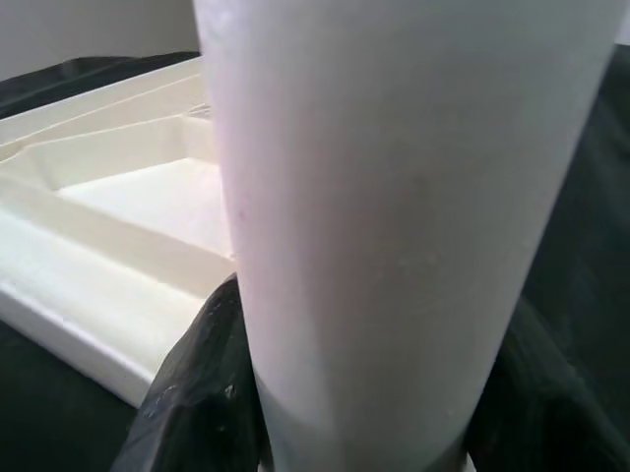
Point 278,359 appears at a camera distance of 5.5 cm.
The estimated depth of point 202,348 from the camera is 6.1 cm.
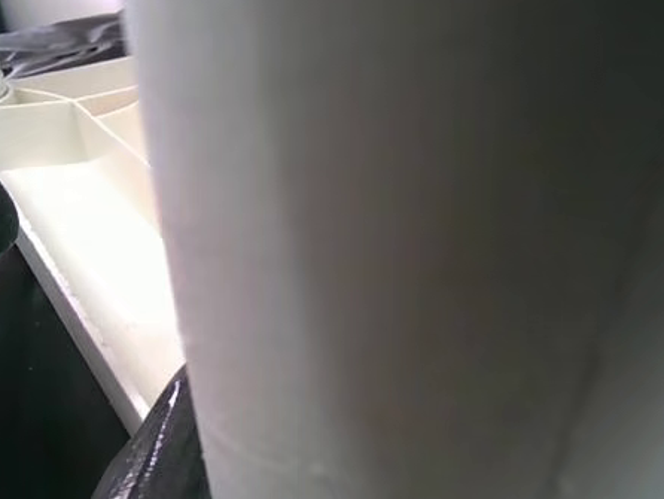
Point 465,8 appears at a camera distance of 4.2 cm.
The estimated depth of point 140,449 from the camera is 6.5 cm.
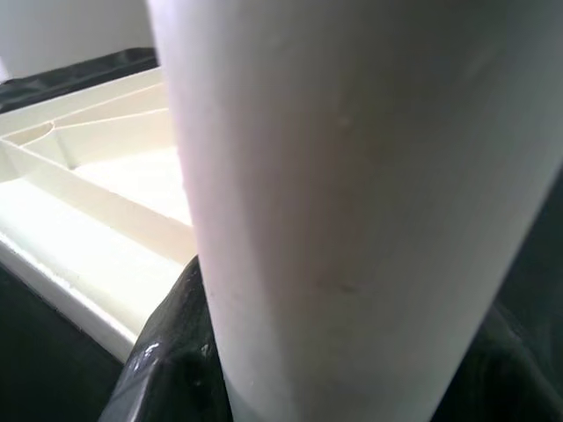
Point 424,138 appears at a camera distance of 4.3 cm.
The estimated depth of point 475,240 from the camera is 5.1 cm.
